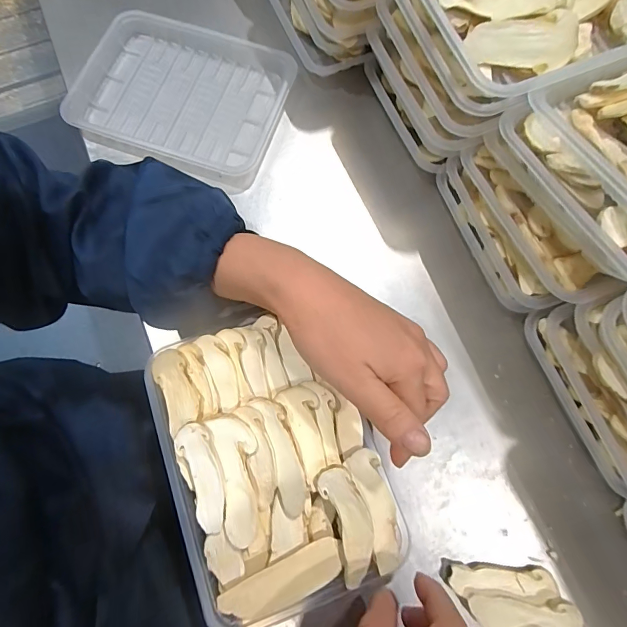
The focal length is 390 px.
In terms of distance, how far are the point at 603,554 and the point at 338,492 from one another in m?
0.198

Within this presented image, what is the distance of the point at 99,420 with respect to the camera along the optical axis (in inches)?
15.41

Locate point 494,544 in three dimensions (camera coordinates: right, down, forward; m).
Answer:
(0.120, 0.154, 0.305)

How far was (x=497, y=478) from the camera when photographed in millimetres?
315

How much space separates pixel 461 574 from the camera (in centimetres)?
29.4

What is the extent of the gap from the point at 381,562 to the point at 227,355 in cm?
15.8

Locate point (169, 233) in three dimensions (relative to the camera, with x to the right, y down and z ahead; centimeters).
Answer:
(-9.1, -5.0, 23.2)

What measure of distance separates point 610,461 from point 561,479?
34 mm

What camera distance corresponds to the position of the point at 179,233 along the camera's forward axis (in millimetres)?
232

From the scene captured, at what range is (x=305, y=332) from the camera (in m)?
0.227

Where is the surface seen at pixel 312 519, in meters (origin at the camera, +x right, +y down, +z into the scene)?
(-0.003, 0.131, 0.276)

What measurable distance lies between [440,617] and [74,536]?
298 millimetres

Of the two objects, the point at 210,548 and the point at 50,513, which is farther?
the point at 50,513

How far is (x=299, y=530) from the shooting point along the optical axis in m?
0.273

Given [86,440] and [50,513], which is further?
[86,440]

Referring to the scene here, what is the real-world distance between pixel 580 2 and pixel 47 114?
72.7 centimetres

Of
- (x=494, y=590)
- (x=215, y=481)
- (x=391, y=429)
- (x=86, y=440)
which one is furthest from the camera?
(x=86, y=440)

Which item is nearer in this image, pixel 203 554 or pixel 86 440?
pixel 203 554

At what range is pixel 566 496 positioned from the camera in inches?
12.64

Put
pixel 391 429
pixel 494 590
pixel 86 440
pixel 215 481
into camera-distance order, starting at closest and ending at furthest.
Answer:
pixel 391 429 < pixel 215 481 < pixel 494 590 < pixel 86 440

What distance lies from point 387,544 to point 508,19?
1.090 feet

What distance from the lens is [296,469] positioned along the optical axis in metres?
0.264

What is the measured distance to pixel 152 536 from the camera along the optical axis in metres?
0.419
